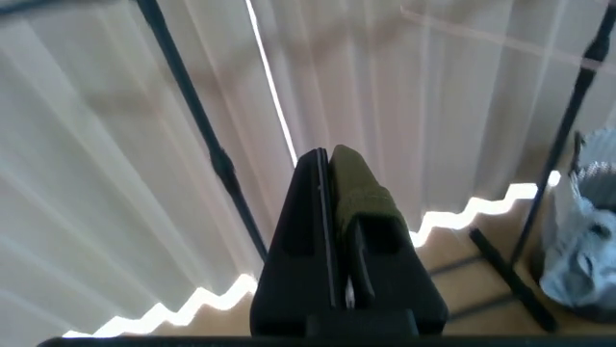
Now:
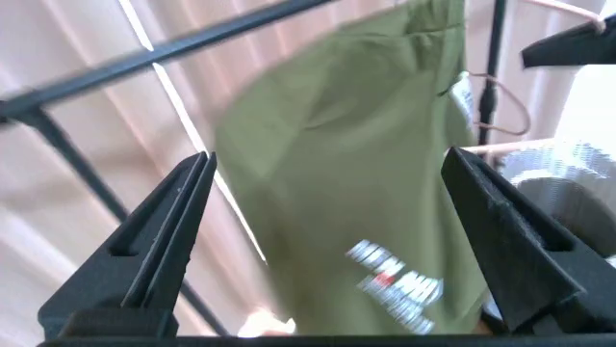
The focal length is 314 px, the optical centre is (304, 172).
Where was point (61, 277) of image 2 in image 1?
[127, 185]
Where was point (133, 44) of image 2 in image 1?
out of view
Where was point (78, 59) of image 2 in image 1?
out of view
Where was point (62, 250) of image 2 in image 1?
[132, 158]
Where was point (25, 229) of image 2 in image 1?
[104, 131]
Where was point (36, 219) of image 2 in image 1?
[114, 122]
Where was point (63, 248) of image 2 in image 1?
[133, 156]
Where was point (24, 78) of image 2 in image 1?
out of view
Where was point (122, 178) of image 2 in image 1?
hidden
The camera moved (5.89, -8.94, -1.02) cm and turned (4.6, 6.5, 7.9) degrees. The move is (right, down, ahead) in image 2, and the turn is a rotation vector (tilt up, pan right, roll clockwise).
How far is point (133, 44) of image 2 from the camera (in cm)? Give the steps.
In image 1: out of view, so can't triangulate
Depth: about 55.3 cm
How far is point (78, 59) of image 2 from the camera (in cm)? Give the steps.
In image 1: out of view, so can't triangulate
Depth: about 53.6 cm
